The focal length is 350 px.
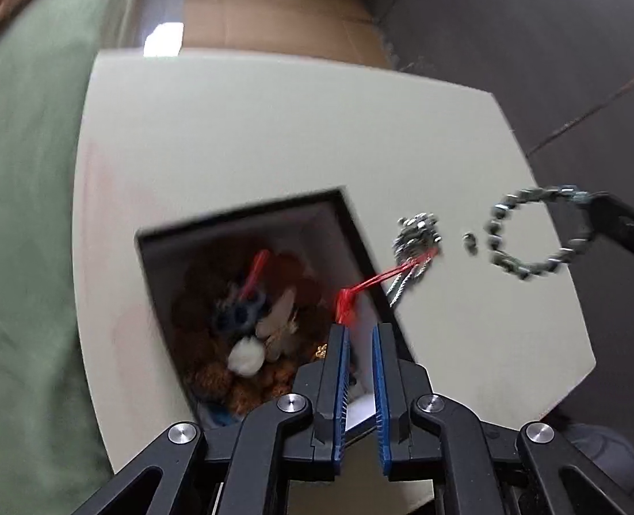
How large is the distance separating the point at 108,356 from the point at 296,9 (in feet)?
3.905

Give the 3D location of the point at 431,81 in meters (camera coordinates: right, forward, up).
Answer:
(0.122, 0.339, 0.193)

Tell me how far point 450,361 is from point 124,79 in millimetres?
316

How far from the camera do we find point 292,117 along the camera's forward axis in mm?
252

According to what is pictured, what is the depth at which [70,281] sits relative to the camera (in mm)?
164

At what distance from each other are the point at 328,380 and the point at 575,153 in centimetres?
75.0

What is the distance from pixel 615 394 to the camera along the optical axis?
0.518m

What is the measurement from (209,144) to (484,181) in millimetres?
253

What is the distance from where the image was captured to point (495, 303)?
0.270m

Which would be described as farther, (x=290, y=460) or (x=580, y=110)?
(x=580, y=110)

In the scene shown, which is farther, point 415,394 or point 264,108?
point 264,108

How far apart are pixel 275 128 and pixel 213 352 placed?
0.533 ft

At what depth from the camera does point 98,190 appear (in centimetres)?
18.1

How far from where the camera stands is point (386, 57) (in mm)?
1039

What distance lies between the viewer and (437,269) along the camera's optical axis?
0.850 feet

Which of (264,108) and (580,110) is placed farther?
(580,110)

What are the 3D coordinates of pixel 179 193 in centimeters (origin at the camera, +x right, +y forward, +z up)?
(-8.4, 20.3, 3.8)

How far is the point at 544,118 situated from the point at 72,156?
0.819 m

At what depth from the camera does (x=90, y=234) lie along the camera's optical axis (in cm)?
17.3

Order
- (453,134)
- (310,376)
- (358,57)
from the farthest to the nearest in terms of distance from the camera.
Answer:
(358,57), (453,134), (310,376)

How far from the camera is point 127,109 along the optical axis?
203mm

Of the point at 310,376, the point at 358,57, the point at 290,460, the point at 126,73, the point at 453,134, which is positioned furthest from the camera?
the point at 358,57

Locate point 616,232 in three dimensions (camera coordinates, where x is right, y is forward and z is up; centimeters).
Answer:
(14.2, 12.5, 1.1)
